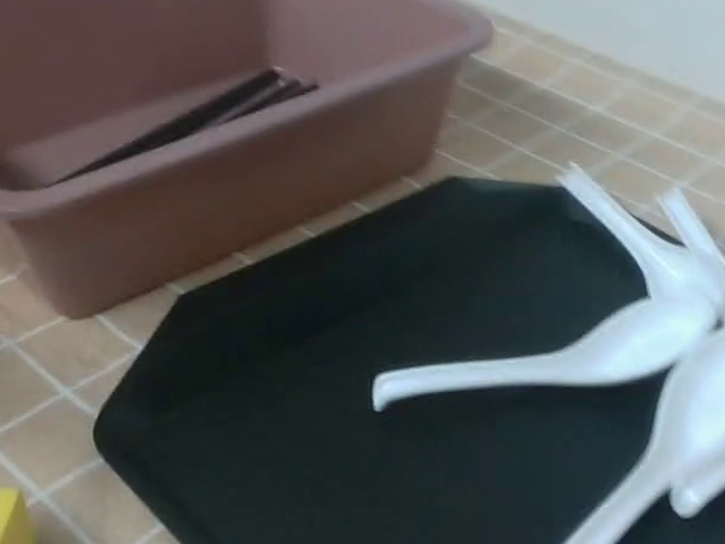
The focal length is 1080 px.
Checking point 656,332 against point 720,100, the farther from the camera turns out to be point 720,100.
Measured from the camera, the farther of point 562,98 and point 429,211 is point 562,98.
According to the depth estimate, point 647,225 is 22.0 in from the camera.
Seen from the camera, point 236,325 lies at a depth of 19.9 in.
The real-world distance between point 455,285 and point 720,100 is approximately 10.9 in.
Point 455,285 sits 21.3 in from the camera.
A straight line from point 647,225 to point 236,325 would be 8.6 in long.
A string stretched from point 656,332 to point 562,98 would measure 10.4 in.
